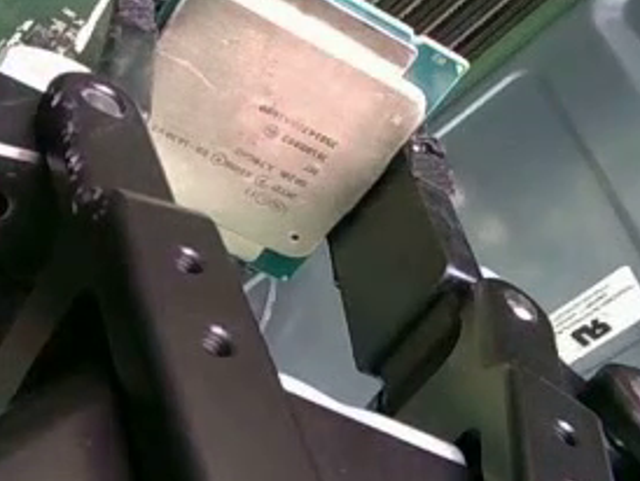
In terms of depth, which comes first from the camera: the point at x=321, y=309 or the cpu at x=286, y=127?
the cpu at x=286, y=127

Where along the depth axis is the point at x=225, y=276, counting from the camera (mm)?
about 89 mm

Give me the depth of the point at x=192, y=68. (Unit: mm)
about 137 mm

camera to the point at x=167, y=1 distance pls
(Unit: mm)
about 136 mm

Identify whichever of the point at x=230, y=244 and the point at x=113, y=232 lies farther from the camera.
the point at x=230, y=244

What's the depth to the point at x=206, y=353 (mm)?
about 78 mm

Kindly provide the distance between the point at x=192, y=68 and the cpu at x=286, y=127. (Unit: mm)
about 18 mm

